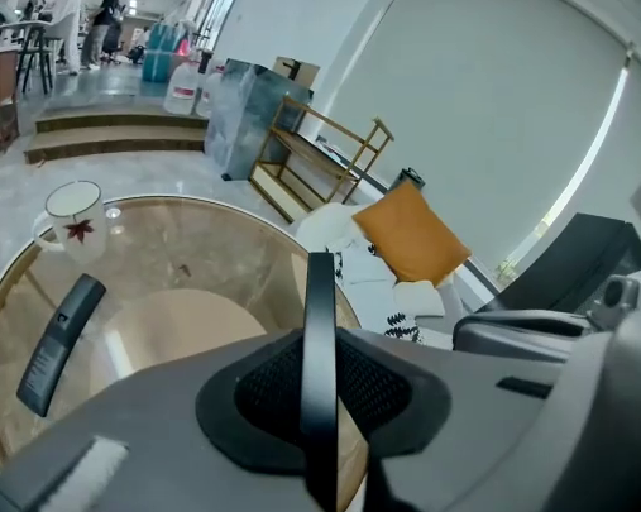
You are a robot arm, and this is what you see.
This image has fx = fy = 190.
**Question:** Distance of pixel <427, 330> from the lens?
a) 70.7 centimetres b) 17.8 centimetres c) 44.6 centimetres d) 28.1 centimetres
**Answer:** a

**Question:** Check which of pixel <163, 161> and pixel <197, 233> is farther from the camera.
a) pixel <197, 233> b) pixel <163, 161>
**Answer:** b

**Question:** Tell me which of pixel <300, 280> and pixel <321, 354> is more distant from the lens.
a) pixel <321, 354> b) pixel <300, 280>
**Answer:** b

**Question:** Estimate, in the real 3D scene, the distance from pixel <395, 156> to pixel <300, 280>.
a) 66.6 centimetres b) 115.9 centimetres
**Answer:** b

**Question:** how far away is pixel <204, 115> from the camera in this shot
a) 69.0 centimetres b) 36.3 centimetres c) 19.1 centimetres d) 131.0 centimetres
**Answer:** d

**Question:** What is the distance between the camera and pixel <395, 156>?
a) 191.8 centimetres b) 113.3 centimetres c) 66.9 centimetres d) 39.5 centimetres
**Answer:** b

